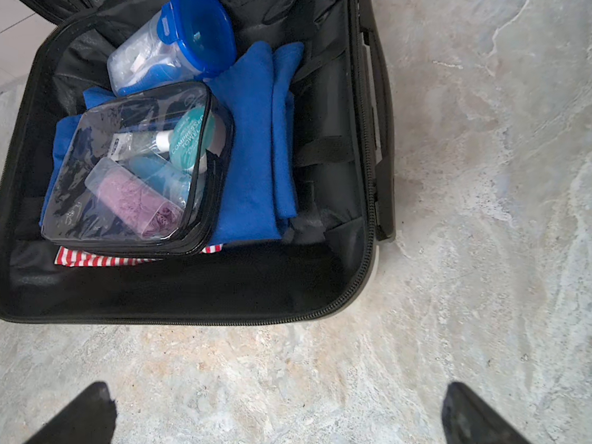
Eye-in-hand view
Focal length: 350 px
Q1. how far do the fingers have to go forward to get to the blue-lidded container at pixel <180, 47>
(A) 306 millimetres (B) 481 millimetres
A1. A

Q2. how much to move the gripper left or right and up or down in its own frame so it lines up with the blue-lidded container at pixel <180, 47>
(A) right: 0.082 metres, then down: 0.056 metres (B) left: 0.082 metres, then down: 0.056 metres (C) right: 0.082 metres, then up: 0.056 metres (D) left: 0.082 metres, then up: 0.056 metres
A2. D

